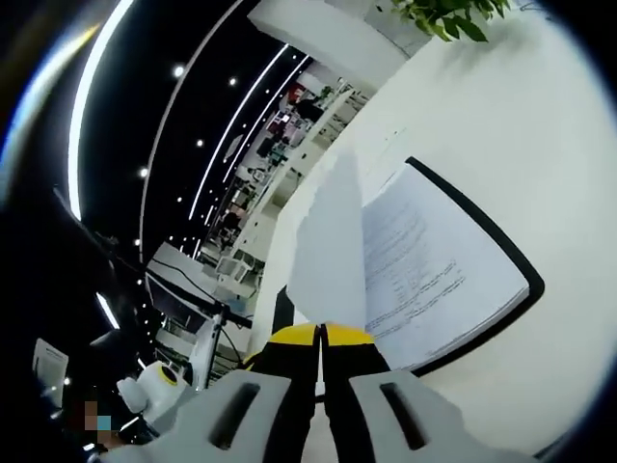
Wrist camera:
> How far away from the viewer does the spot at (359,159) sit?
55.6 cm
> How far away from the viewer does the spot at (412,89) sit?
47.5 cm
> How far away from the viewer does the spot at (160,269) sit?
367.5 cm
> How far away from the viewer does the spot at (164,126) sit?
193.1 cm
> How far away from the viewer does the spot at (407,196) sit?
27.9 cm
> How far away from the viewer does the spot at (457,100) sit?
26.4 cm
